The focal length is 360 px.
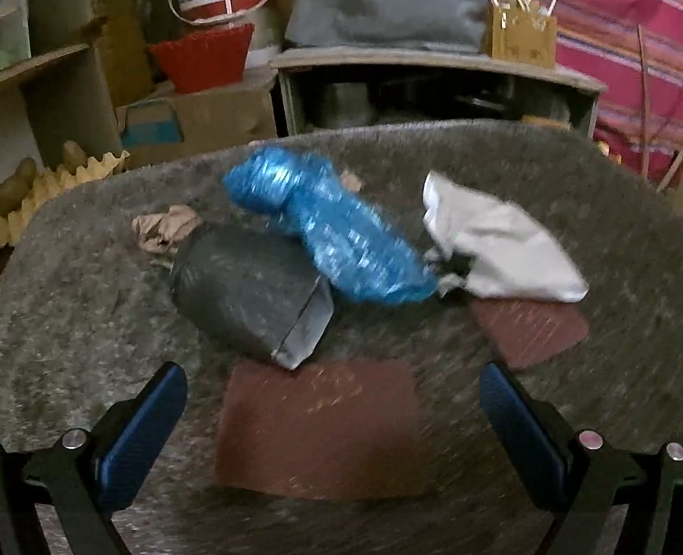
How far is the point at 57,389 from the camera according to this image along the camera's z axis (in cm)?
15.7

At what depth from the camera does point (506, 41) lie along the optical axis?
59.6 centimetres

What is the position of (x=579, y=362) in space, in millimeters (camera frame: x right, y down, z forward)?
(130, 47, 160)

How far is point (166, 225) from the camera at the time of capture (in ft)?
0.683

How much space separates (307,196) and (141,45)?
87.7 cm

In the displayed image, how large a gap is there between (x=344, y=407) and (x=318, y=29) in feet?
3.007

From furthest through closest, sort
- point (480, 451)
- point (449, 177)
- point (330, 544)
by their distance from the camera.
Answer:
1. point (449, 177)
2. point (480, 451)
3. point (330, 544)

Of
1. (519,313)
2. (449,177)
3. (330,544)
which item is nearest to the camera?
(330,544)

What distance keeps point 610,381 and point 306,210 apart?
189 mm

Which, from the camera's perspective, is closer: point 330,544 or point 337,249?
point 330,544

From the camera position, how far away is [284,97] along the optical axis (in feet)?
2.264

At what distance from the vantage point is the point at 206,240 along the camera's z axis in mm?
168

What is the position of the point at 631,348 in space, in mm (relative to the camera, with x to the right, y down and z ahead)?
(174, 44, 159)

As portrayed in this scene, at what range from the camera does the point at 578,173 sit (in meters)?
0.314

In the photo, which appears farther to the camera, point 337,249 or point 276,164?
point 276,164

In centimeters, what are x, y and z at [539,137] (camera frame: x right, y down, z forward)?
(25.4, -17.5, 38.1)

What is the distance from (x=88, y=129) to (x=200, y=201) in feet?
1.831

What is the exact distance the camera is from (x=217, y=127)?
23.94 inches

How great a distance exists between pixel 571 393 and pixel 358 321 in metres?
0.123

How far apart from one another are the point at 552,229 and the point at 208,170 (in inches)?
12.49

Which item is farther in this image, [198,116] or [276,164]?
[198,116]

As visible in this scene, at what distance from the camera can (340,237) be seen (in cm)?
16.5

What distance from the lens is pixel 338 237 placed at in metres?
0.165
